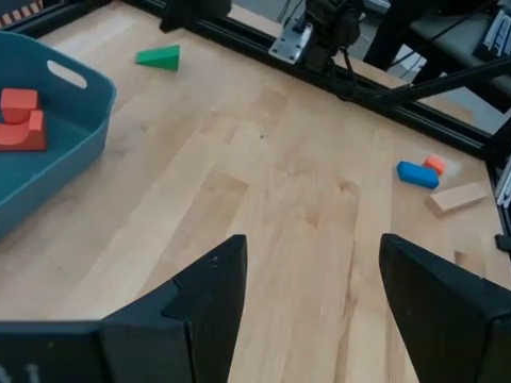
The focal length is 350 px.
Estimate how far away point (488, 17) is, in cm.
100.9
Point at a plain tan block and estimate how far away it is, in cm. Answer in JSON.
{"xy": [455, 198], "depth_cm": 50.8}
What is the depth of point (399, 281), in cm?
9.1
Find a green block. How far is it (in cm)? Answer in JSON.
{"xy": [162, 57], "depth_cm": 50.0}
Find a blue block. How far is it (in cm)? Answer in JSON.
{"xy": [417, 175], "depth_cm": 51.3}
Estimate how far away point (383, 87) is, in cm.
63.1
